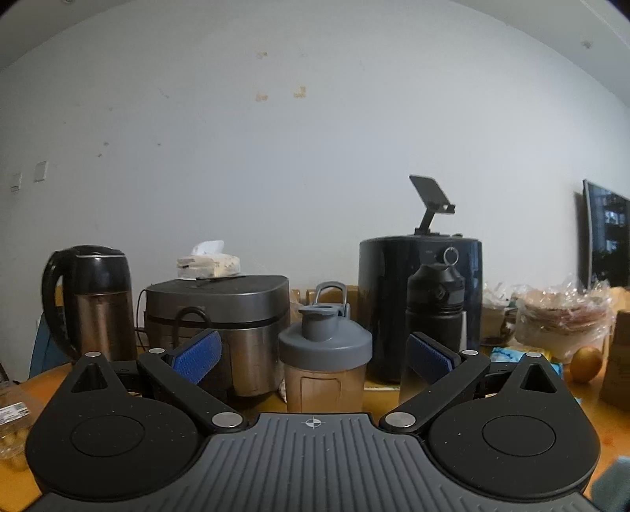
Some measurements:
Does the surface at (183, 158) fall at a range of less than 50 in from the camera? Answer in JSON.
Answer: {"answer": true}
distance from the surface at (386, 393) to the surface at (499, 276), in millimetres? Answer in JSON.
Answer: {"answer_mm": 807}
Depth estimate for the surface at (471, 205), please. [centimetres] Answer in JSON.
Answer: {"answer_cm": 98.0}
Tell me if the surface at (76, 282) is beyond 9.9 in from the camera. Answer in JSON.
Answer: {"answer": true}
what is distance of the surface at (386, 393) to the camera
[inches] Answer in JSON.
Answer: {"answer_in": 19.9}
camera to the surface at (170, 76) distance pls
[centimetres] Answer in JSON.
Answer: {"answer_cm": 88.0}
